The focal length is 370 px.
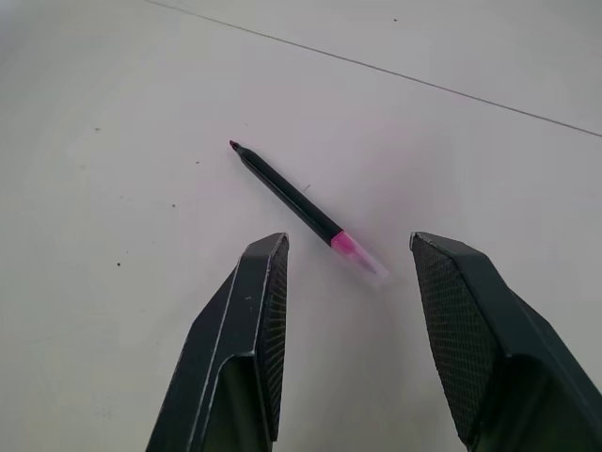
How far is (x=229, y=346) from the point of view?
0.060 meters

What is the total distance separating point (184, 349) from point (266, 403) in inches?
0.70

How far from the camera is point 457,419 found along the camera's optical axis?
0.073 metres

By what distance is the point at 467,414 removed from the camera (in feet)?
0.222

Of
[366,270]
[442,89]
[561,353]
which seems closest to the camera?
[561,353]

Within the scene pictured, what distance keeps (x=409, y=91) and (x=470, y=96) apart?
1.41 inches

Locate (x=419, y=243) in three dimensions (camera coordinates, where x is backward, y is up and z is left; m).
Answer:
(-0.096, -0.005, -0.032)

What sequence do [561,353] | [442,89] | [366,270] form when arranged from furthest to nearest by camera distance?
[442,89] → [366,270] → [561,353]

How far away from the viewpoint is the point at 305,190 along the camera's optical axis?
18.1 cm

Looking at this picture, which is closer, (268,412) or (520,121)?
(268,412)

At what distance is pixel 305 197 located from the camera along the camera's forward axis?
0.564 ft

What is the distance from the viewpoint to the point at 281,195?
0.571 ft

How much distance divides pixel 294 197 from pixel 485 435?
0.399 ft

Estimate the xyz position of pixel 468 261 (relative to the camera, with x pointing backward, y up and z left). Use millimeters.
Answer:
(-73, -7, -34)

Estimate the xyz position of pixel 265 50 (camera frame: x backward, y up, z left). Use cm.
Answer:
(-24.3, 11.5, 2.0)

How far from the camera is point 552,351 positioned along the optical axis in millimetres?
58

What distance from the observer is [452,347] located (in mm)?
75

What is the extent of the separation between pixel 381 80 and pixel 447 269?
0.177m

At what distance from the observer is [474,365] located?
6.5 cm

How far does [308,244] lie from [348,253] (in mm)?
21

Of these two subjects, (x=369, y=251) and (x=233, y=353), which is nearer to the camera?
(x=233, y=353)

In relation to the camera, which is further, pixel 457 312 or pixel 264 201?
pixel 264 201

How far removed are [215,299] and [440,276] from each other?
0.157 ft
